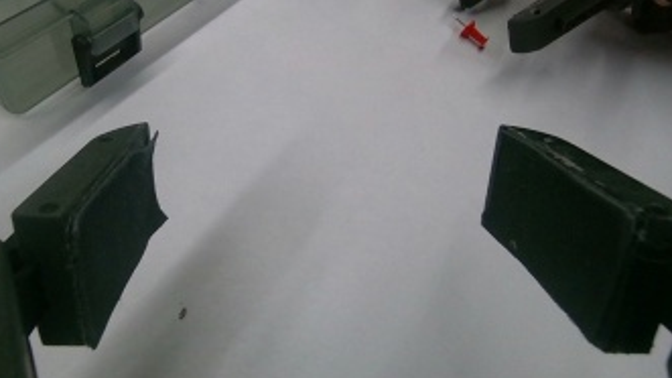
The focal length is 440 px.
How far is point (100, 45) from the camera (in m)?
0.15
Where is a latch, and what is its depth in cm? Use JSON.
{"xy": [106, 17], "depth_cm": 14.6}
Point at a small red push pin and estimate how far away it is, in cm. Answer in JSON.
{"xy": [472, 33], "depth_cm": 23.0}
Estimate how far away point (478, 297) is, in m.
0.15
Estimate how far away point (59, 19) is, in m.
0.14
